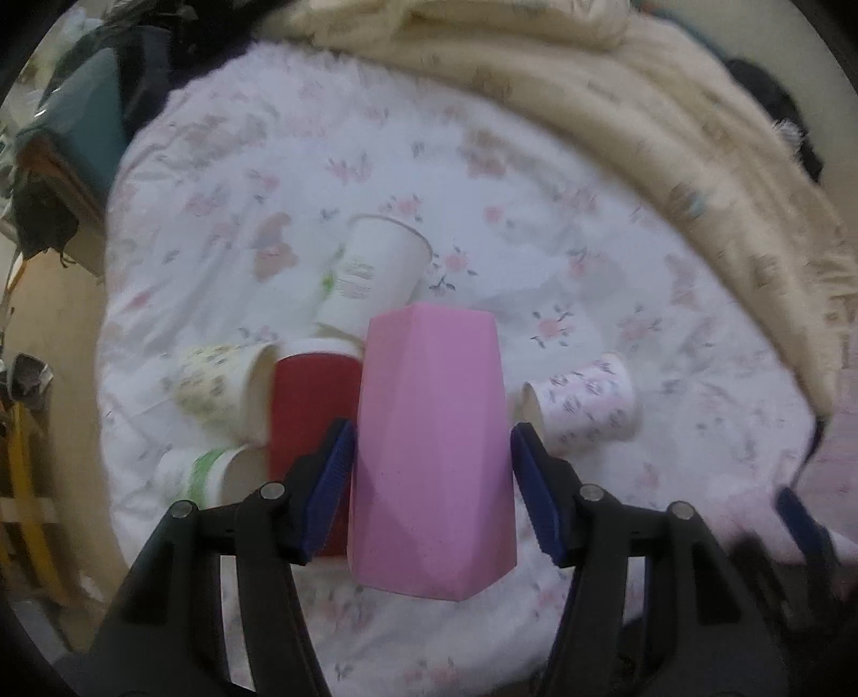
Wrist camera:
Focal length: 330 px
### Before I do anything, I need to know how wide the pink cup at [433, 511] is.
approx. 5 cm

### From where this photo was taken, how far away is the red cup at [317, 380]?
approx. 18 cm

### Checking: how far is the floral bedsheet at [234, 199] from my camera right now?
approx. 27 cm

